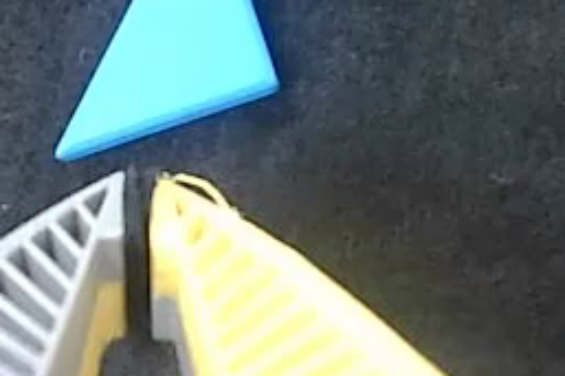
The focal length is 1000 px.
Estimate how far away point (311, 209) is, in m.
0.14
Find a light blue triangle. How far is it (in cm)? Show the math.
Position in the image: (179, 34)
Edges: (126, 12), (276, 90)
Apparent span = √((276 - 126)² + (90 - 12)²) = 169 px
True span ≈ 2.4 cm
Depth = focal length · true span / apparent span = 1000 · 2.4 / 169 = 14.2 cm
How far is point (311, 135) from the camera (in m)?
0.14
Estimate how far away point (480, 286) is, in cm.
13.6
